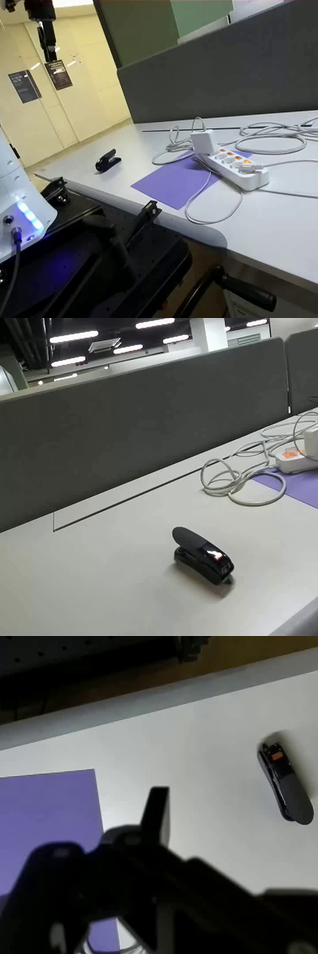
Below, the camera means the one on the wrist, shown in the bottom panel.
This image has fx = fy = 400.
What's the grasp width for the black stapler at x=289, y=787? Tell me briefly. 4.2 cm
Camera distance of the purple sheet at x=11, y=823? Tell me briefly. Roughly 58.7 cm.
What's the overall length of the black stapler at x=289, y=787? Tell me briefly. It's about 14.3 cm long.
